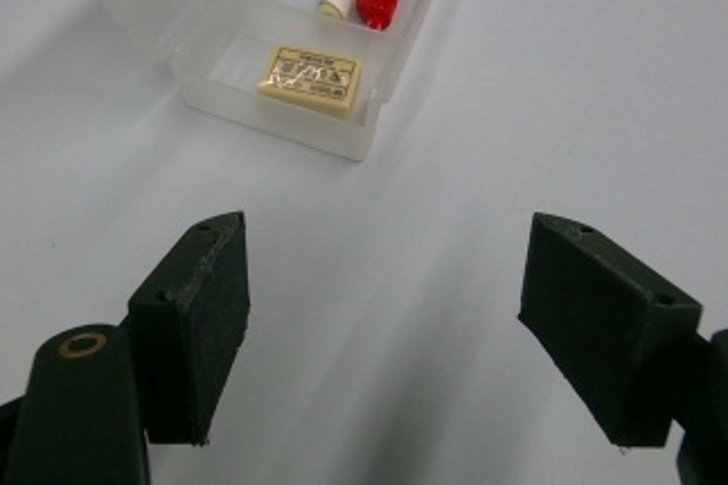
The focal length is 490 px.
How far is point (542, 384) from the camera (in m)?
0.139
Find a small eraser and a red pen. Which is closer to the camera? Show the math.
Small eraser: at (309, 77), depth ≈ 17.2 cm
Red pen: at (375, 3), depth ≈ 19.3 cm
Depths: 17.2 < 19.3
Closer to the camera: small eraser
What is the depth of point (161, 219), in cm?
15.9
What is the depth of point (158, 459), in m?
0.128
